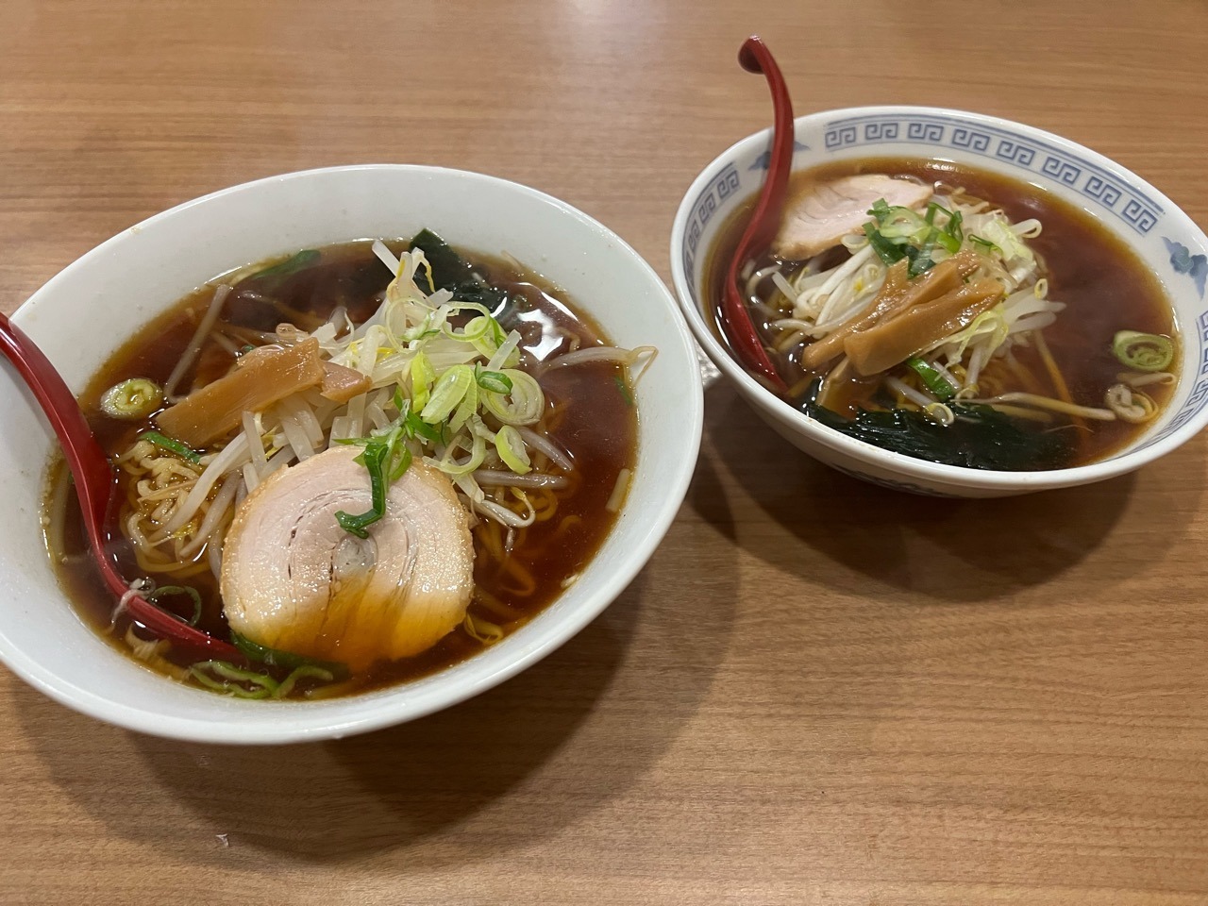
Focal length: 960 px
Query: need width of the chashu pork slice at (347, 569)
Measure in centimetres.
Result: about 6.7 cm
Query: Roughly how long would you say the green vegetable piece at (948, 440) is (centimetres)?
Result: about 8.8 cm
